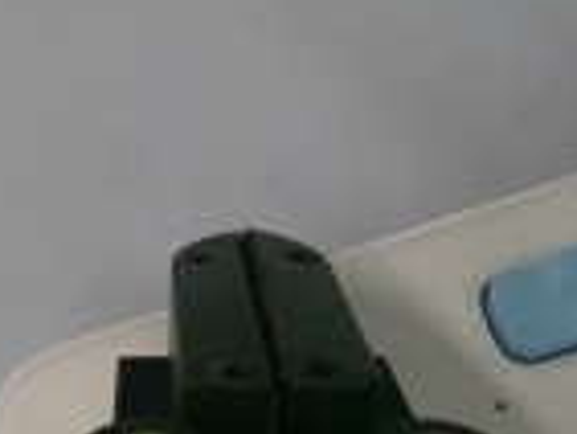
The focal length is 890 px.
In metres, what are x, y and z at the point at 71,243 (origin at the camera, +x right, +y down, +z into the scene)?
(-0.038, 0.005, 0.151)

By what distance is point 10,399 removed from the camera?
0.112 m

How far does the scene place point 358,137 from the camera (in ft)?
0.507

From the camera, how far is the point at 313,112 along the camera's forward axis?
15.7 cm

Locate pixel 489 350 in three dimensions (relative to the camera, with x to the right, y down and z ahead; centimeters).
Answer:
(2.3, 1.6, 11.0)

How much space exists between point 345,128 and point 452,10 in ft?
0.096

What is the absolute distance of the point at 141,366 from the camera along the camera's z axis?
87 millimetres

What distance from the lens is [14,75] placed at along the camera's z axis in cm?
16.6

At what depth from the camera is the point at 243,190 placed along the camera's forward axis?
0.153m

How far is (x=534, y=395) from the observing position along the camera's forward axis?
0.353ft

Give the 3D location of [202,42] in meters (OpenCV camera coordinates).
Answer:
(-0.016, -0.032, 0.165)

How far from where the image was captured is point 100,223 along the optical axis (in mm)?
152

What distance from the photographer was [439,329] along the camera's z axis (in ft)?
0.366

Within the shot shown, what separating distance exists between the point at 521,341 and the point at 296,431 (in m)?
0.045

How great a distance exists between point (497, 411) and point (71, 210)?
0.081 meters

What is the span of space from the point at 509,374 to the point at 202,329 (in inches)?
1.73
